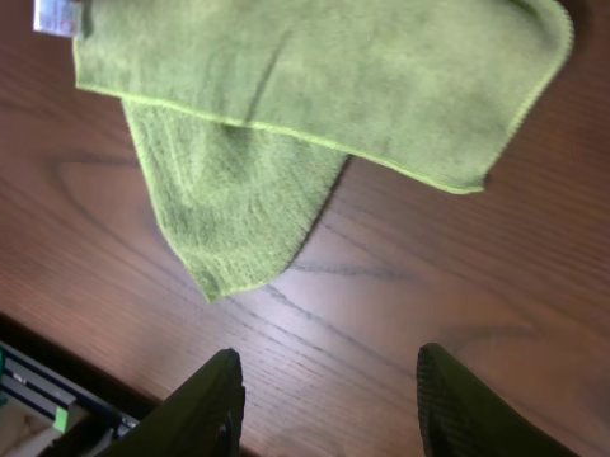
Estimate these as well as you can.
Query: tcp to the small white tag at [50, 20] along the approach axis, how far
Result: About 0.213 m.
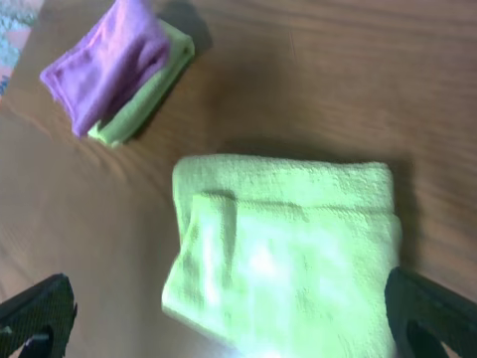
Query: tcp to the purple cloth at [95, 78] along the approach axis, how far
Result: About 0.305 m.
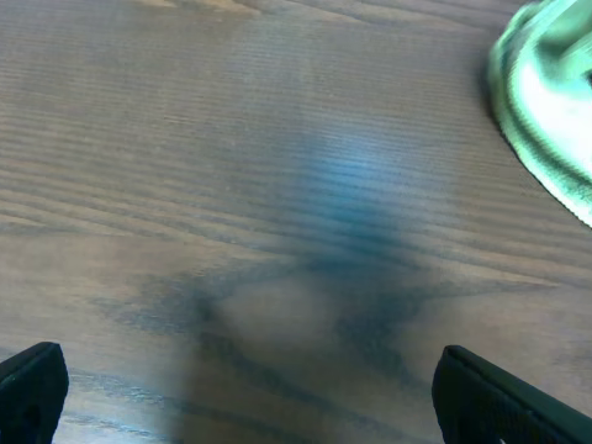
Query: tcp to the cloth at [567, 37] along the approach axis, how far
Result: About 0.205 m.
